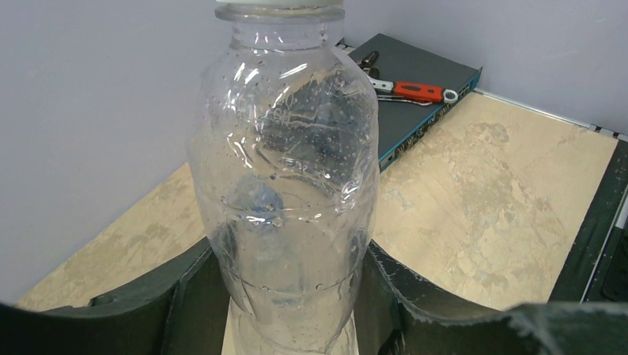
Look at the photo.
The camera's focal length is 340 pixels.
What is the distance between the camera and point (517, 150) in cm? Approximately 66.8 cm
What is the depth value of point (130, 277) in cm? Approximately 60.5 cm
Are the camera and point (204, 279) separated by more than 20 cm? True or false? False
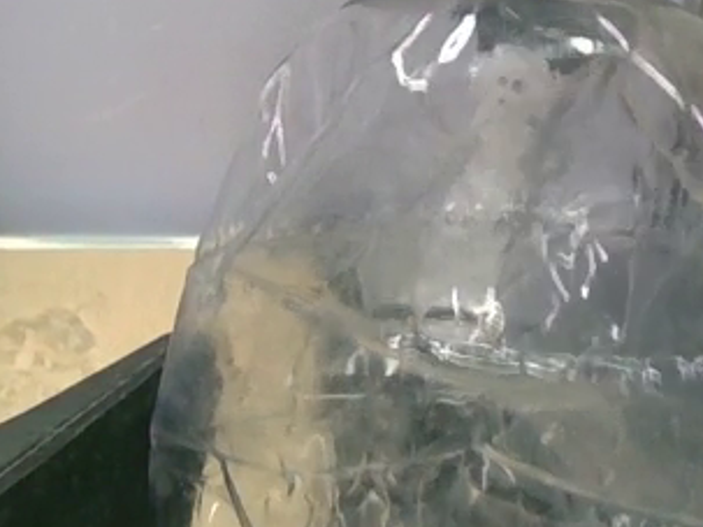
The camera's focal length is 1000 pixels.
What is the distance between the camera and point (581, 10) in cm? Approximately 9.3 cm
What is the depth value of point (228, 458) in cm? Approximately 10.8 cm
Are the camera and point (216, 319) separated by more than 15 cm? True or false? False
